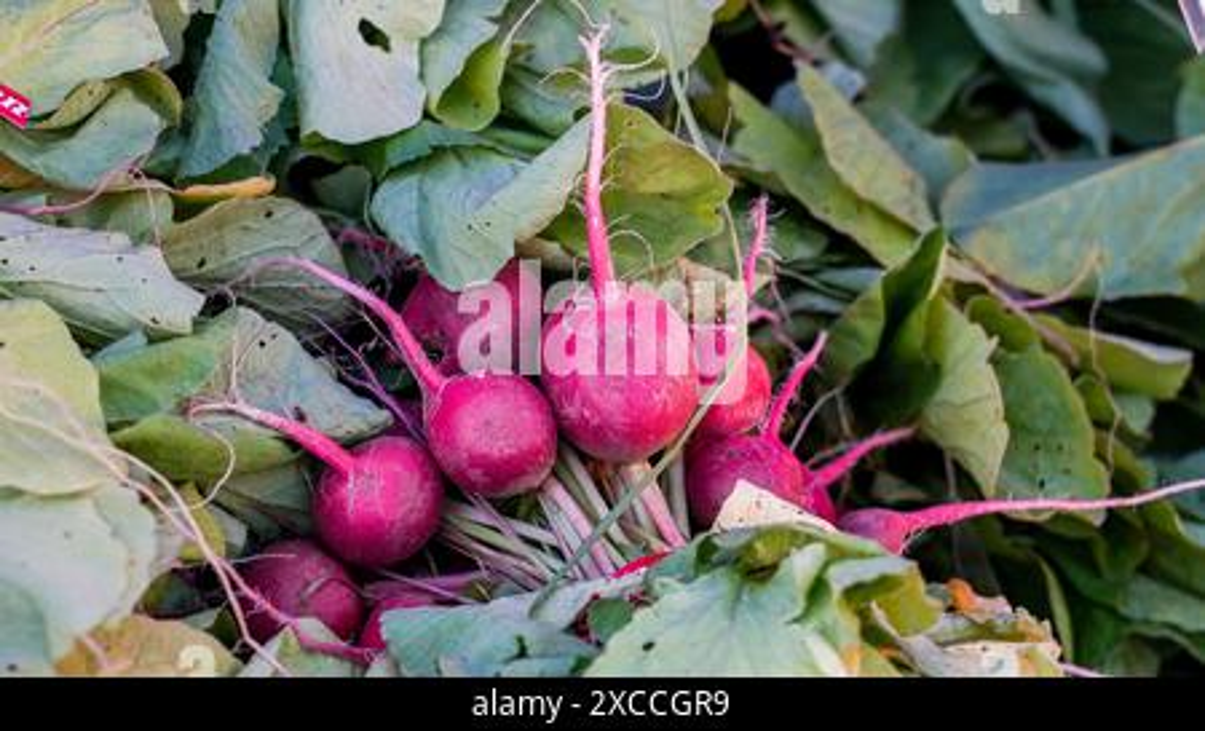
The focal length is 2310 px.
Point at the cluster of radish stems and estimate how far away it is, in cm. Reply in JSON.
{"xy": [574, 523], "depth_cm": 51.6}
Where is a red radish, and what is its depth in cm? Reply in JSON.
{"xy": [617, 330], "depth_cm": 50.4}
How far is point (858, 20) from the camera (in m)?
0.685
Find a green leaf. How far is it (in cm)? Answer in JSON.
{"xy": [212, 378], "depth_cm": 50.4}
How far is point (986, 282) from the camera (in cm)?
61.3
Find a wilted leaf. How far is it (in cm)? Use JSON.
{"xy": [475, 204], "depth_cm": 52.6}
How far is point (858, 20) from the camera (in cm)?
68.5
